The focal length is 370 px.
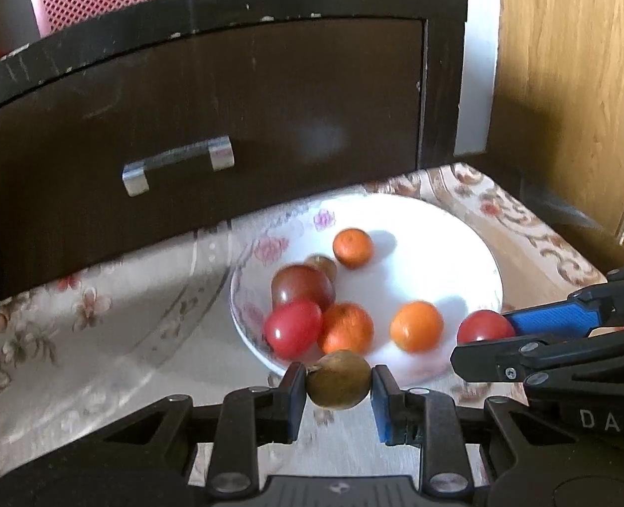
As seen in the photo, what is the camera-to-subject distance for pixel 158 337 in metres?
0.26

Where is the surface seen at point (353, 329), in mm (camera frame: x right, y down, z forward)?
(24, 44, 210)

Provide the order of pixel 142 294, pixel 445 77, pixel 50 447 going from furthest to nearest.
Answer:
pixel 445 77
pixel 142 294
pixel 50 447

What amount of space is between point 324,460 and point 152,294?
0.19 meters

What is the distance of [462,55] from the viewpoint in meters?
0.31

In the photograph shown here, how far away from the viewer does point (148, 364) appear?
24.0 centimetres

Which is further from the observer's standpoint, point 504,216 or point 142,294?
point 504,216

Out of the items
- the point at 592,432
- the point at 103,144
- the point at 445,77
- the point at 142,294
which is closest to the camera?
the point at 592,432

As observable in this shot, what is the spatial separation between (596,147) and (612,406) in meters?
0.74

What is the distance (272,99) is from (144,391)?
24.2 centimetres

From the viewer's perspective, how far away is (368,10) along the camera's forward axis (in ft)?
0.85

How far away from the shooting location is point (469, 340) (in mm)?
155

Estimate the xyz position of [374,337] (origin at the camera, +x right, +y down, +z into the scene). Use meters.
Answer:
(0.041, 0.055, 0.236)

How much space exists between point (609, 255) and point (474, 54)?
0.55 meters

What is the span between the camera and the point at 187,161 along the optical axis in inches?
10.78

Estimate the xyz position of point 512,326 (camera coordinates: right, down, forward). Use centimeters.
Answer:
(9.6, 3.4, 15.7)

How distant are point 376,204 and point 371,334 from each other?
0.13 m

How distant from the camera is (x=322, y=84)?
0.29 meters

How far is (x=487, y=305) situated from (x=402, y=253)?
9.0cm

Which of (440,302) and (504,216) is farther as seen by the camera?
(504,216)

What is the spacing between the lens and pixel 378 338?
9.23 inches

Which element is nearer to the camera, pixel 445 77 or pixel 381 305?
pixel 381 305

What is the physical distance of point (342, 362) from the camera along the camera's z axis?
0.14m
